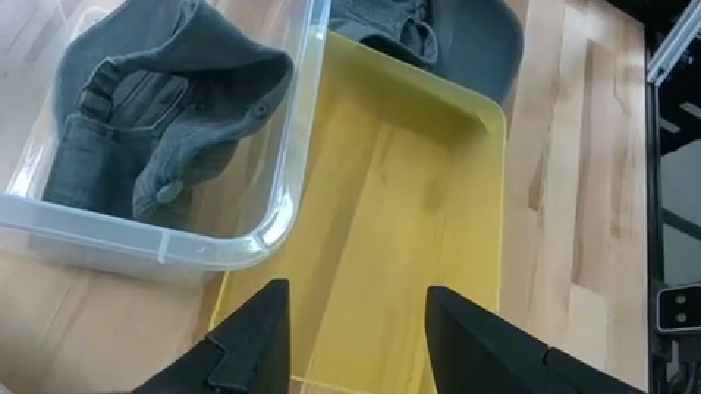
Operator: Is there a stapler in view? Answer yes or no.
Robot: no
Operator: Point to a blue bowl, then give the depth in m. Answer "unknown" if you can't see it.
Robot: unknown
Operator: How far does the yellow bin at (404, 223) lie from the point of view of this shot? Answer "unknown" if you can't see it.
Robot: 0.411 m
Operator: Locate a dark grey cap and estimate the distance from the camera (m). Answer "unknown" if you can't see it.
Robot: (160, 98), 0.326 m
